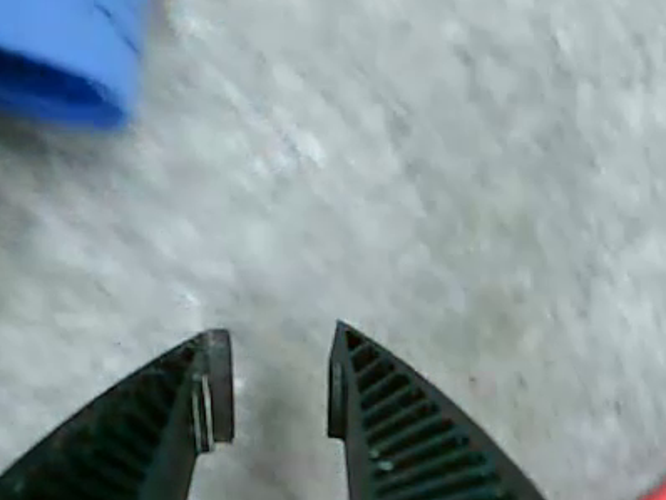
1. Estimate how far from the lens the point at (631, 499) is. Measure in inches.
About 7.7 in.
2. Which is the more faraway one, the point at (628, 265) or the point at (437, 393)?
The point at (628, 265).
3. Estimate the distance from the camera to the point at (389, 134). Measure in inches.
About 6.1 in.
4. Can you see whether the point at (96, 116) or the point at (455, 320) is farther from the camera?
The point at (455, 320).
